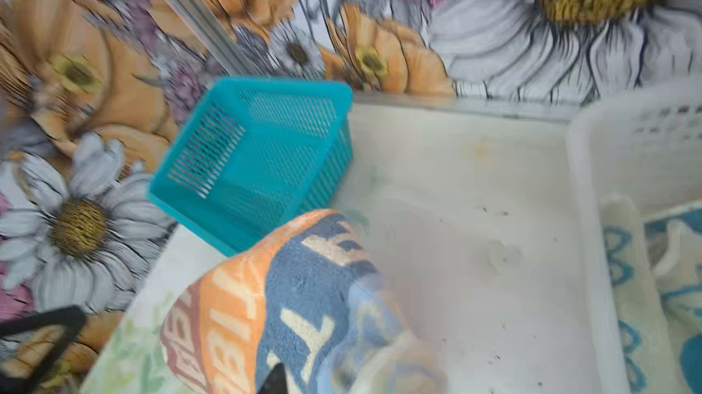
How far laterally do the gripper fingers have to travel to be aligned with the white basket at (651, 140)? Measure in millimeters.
Right: 262 mm
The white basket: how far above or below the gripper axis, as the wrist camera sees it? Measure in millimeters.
Up: 41 mm
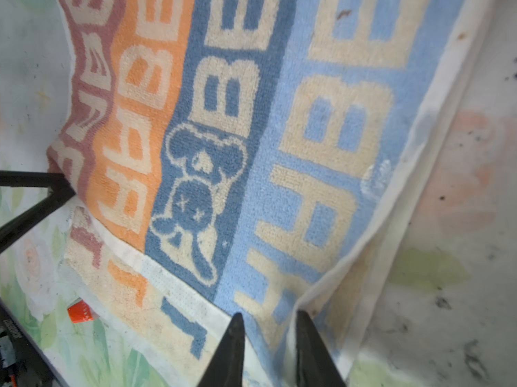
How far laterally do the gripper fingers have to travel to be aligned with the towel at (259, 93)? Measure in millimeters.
Left: 4 mm
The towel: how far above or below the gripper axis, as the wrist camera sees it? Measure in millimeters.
Up: 77 mm
